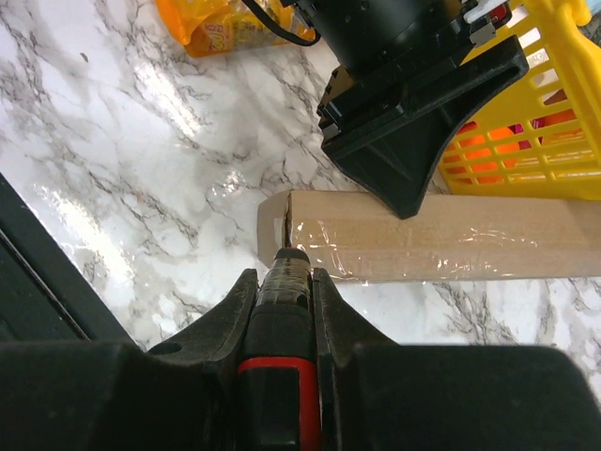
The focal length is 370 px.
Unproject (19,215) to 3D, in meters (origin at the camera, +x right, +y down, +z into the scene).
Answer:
(-0.283, -0.012, 0.364)

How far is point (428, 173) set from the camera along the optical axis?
20.8 centimetres

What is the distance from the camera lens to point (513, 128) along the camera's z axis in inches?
12.62

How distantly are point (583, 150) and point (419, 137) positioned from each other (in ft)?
0.524

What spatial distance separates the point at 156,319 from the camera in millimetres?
387

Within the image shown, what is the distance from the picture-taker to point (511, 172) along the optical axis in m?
0.341

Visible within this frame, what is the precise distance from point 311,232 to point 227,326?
5.73 inches

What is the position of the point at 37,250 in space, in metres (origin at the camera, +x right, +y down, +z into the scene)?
(-0.267, 0.023, 0.366)

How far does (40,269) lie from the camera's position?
0.365 meters

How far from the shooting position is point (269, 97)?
421 mm

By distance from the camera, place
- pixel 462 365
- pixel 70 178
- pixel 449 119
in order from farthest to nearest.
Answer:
1. pixel 70 178
2. pixel 449 119
3. pixel 462 365

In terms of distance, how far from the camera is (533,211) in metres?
0.275

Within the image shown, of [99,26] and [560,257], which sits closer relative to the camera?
[560,257]

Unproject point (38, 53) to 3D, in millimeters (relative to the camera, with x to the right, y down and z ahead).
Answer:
(-269, -177, 371)

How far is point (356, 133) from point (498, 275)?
0.164m

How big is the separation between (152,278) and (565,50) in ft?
1.299

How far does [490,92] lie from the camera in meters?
0.156

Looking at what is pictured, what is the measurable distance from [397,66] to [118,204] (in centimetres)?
32.3

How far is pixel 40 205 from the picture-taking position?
367mm

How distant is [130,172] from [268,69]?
191 millimetres

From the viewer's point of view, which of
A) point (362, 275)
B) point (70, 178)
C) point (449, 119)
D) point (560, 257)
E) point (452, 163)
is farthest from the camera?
point (452, 163)

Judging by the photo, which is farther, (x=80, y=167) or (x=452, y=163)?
(x=452, y=163)

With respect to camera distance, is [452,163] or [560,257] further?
[452,163]
